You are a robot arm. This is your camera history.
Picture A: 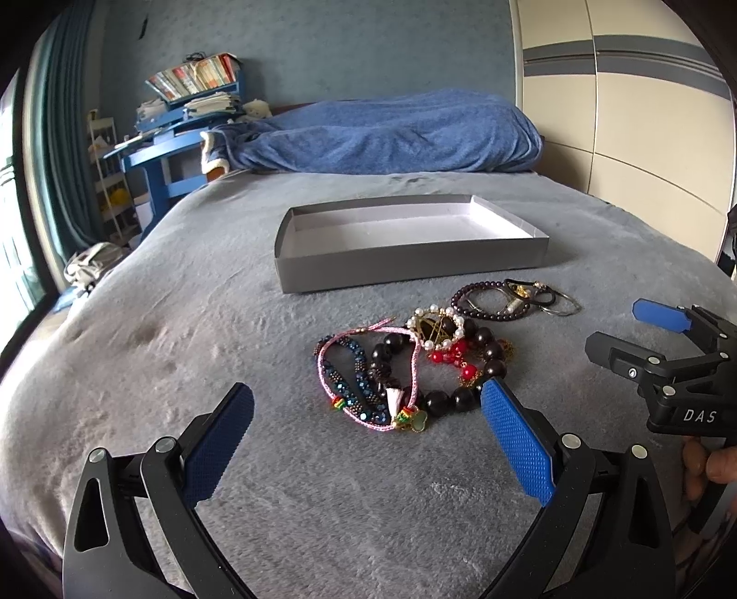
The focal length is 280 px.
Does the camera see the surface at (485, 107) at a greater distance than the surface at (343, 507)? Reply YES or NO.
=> YES
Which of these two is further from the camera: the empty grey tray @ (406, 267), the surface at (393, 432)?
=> the empty grey tray @ (406, 267)
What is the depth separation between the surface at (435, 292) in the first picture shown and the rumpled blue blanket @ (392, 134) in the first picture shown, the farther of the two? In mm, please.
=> about 693 millimeters
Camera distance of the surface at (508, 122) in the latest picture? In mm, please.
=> about 873 millimeters
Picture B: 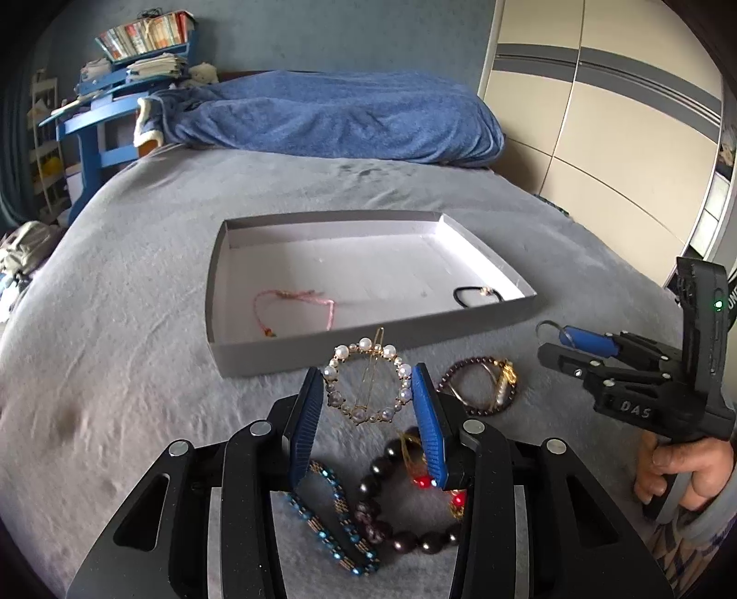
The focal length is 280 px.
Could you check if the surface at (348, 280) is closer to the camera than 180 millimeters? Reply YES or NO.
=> NO
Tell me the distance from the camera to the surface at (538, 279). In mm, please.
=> about 361 millimeters
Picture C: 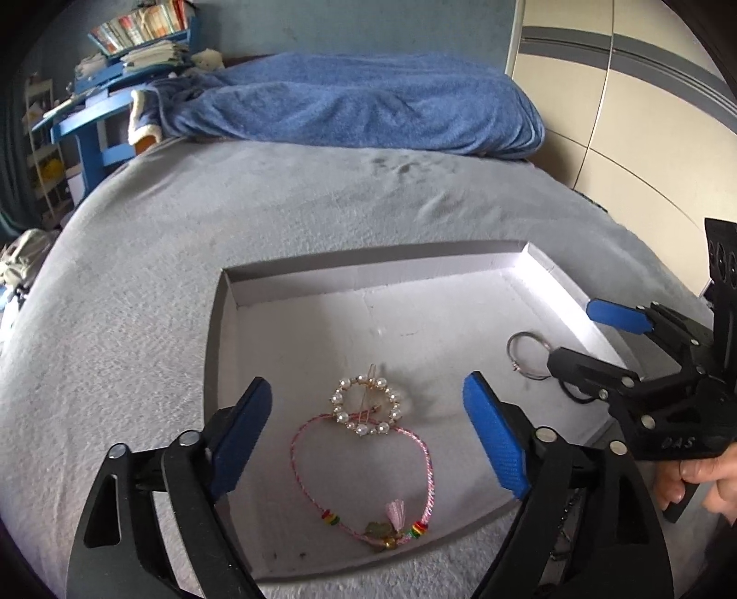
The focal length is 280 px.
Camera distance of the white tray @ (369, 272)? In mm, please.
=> about 224 millimeters
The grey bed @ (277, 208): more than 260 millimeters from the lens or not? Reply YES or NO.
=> YES
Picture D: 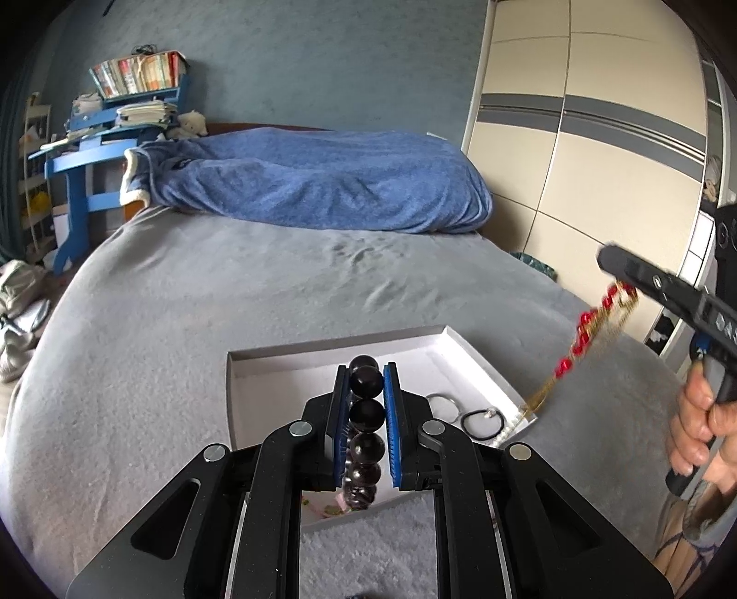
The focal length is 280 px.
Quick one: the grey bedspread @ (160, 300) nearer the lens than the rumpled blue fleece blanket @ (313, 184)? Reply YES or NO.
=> YES
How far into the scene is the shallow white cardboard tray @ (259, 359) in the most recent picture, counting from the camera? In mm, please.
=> about 289 millimeters
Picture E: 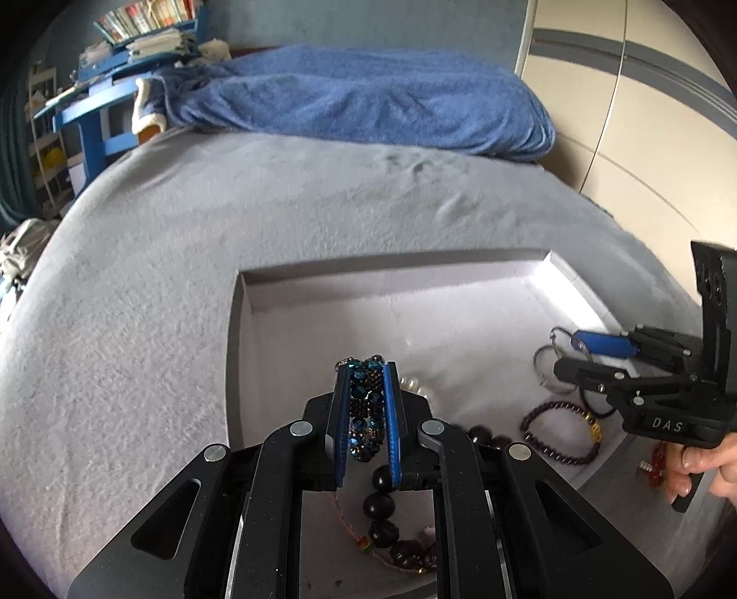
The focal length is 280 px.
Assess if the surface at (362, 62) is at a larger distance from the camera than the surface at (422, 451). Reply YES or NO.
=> YES
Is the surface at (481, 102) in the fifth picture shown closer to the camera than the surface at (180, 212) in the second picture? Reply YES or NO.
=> NO
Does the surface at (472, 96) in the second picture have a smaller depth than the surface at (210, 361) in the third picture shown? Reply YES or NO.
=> NO
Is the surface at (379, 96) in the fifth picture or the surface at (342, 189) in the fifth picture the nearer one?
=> the surface at (342, 189) in the fifth picture
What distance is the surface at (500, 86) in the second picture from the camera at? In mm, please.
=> about 1385 millimeters
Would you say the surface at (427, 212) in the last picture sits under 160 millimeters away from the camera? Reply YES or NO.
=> NO
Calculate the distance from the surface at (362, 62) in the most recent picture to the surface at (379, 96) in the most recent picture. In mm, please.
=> about 253 millimeters
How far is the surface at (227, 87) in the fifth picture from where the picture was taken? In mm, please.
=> about 554 millimeters
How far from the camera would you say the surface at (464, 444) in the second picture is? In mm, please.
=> about 70 millimeters
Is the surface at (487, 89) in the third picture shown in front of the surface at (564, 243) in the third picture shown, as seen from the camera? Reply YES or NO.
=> NO
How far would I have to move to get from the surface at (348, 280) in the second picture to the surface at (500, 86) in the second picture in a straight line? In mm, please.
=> about 2086 millimeters
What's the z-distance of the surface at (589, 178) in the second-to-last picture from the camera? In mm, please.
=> about 995 millimeters
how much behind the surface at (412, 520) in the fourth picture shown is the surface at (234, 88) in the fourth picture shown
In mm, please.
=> about 937 millimeters
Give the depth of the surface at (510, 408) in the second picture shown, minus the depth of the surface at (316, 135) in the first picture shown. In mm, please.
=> -769 millimeters
